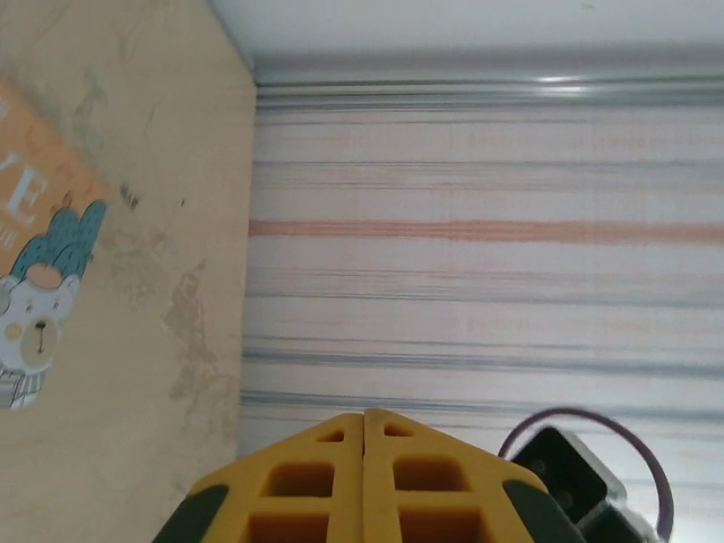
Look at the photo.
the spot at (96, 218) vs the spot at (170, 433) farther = The spot at (170, 433).
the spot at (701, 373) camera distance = 28.8 inches.
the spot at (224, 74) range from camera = 24.0 inches.
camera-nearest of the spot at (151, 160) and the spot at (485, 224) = The spot at (151, 160).
